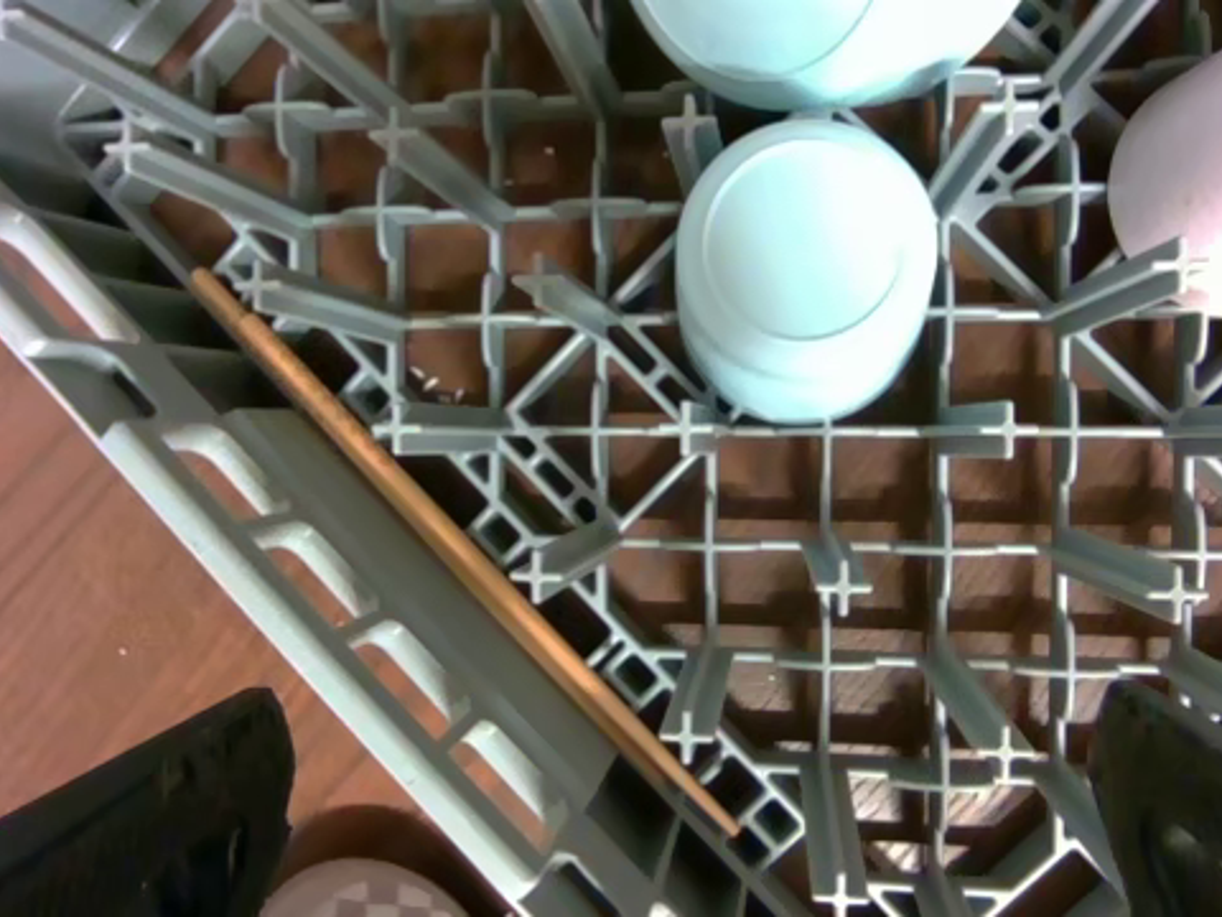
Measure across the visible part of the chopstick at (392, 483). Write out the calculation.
Physical size ≈ 26.5 cm
Edges: (192, 270), (715, 827)
Size in the image = √((715 − 192)² + (827 − 270)²) = 764 px
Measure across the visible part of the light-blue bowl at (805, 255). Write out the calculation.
Physical size ≈ 5.6 cm
Edges: (675, 270), (933, 270)
Size in the image = 933 − 675 = 258 px
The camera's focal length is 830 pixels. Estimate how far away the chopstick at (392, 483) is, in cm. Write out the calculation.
Distance = focal length × physical size ÷ size in the image = 830 × 26.5 ÷ 764 = 28.8 cm
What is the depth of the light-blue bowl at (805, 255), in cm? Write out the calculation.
Distance = focal length × physical size ÷ size in the image = 830 × 5.6 ÷ 258 = 18.0 cm
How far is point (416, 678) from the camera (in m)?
0.241
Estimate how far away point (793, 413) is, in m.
0.248
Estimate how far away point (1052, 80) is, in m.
0.254
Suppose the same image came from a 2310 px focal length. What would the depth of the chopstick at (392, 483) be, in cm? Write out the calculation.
Distance = focal length × physical size ÷ size in the image = 2310 × 26.5 ÷ 764 = 80.1 cm
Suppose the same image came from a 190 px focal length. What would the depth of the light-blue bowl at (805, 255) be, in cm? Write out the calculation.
Distance = focal length × physical size ÷ size in the image = 190 × 5.6 ÷ 258 = 4.1 cm
